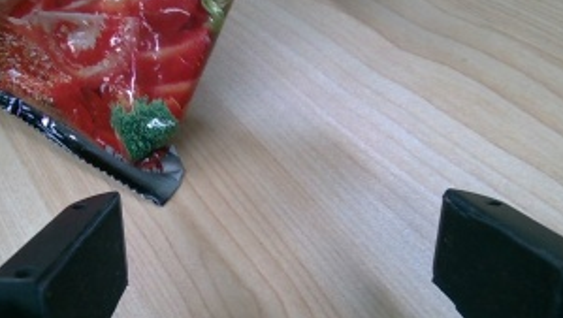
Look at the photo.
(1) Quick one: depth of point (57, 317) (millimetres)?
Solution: 59 mm or so.
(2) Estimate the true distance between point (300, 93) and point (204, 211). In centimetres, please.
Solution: Around 6.0 cm, point to point.
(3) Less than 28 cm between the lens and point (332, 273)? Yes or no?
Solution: yes
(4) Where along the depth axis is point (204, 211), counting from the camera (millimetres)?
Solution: Roughly 140 mm.
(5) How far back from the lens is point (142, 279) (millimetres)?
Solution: Depth: 129 mm.
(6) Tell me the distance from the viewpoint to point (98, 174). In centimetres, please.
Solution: Estimated at 15.0 cm.
